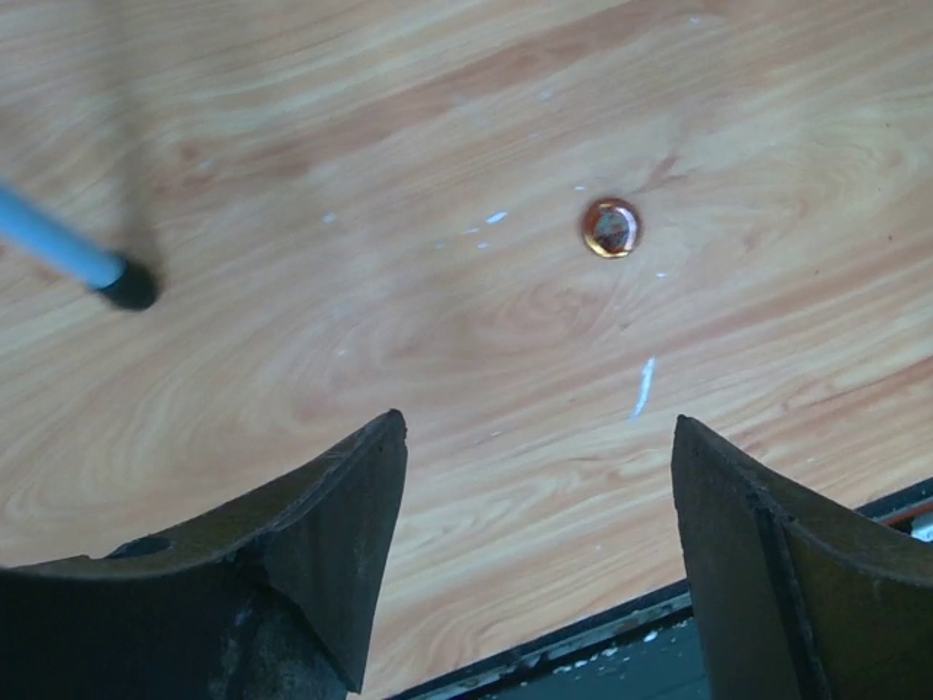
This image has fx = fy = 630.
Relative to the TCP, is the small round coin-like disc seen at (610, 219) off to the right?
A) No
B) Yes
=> B
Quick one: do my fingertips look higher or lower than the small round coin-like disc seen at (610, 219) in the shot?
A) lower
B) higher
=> A
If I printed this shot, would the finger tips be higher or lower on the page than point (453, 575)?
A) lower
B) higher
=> B
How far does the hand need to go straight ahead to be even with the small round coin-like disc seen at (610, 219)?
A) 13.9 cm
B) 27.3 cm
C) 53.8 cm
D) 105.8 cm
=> A
